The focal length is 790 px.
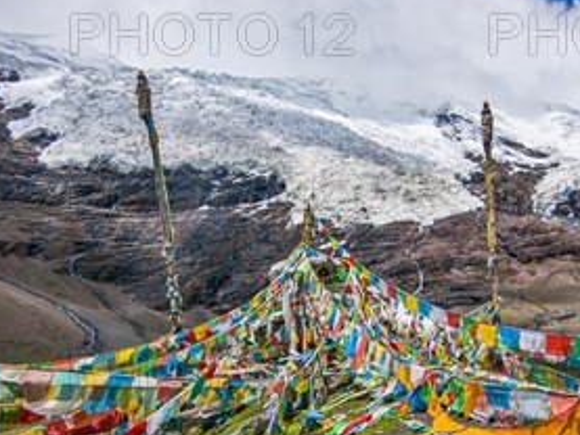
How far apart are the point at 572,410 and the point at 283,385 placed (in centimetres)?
657

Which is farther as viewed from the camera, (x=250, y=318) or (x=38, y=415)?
(x=250, y=318)

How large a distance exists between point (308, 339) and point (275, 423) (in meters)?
8.41

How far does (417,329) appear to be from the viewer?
23.5 metres

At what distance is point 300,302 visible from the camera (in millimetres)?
23832

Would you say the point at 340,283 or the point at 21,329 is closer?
the point at 340,283

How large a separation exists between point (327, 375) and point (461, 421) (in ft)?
17.4

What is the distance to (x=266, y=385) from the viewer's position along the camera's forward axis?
54.7ft

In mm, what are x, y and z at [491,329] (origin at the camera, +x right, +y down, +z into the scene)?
(5414, 3043, 21408)

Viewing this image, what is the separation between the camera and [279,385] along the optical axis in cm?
1565

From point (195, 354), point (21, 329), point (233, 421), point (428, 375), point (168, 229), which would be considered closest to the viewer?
point (428, 375)

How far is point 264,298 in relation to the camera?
966 inches

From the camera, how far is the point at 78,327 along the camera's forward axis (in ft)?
248

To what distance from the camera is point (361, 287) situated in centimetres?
2388

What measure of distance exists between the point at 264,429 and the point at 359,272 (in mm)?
11162

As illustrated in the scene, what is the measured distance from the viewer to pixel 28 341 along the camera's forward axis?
217 ft

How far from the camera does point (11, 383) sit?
669 inches

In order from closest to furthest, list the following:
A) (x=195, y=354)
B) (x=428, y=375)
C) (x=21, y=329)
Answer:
(x=428, y=375) < (x=195, y=354) < (x=21, y=329)

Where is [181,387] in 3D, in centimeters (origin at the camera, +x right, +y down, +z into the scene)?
(-235, 369, 1688)

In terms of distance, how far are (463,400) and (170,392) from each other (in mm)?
7132

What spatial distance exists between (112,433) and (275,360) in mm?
6669

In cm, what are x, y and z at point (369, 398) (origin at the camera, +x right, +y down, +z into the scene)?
(164, 376, 1630)

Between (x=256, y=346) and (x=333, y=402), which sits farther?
(x=256, y=346)
